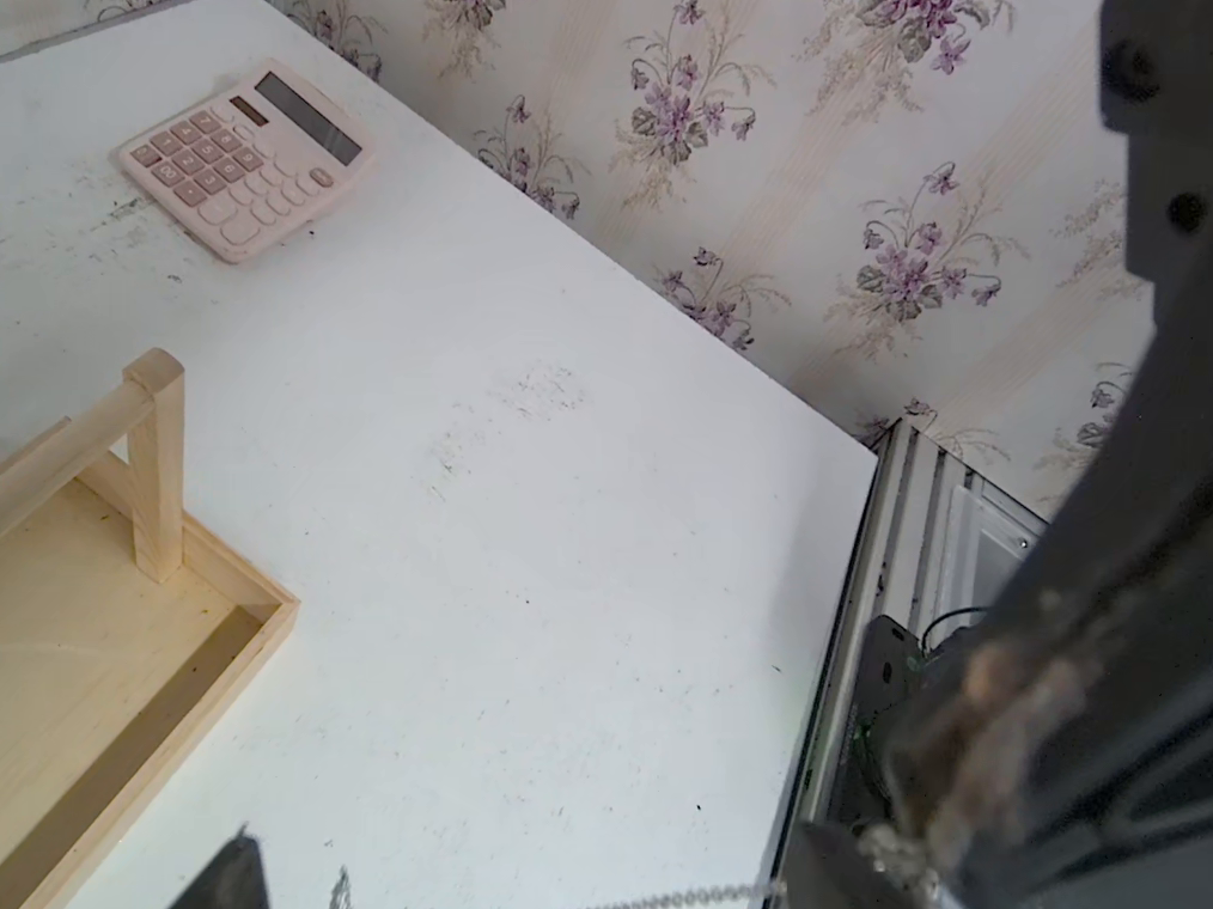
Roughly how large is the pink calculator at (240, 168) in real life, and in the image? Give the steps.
Physical span ≈ 15.1 cm
Edge pixels: (168, 211), (340, 110)
Span in pixels = √((340 - 168)² + (211 - 110)²) = 199 px
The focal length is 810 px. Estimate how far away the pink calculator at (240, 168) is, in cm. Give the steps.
Distance = focal length · physical span / span in pixels = 810 · 15.1 / 199 = 61.5 cm
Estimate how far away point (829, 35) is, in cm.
60.4
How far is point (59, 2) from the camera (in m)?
0.636
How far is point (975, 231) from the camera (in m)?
0.629
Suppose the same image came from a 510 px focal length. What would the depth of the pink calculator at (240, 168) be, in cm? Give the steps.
Distance = focal length · physical span / span in pixels = 510 · 15.1 / 199 = 38.7 cm
